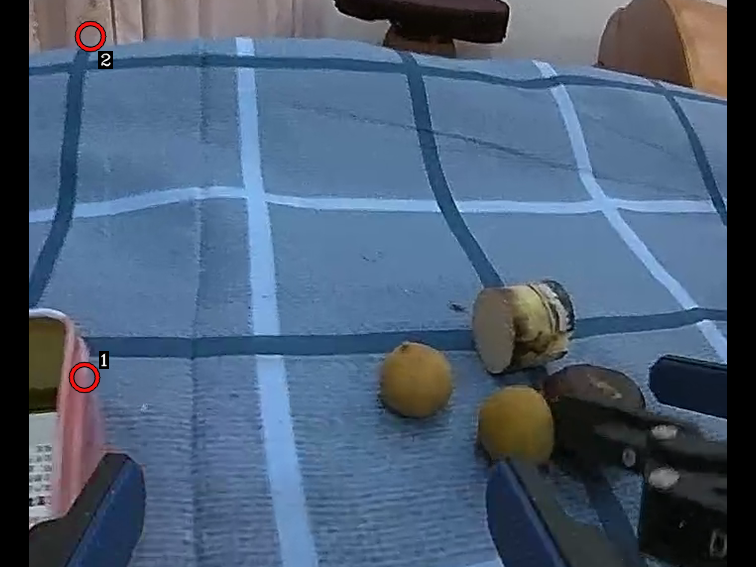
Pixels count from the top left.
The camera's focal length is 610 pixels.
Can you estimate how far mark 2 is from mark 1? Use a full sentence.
The vector from mark 1 to mark 2 has a length of 1.303 metres.
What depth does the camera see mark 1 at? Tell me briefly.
In camera coordinates, mark 1 has a depth of 0.154 metres.
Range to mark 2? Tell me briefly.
The image puts mark 2 at a depth of 1.179 metres.
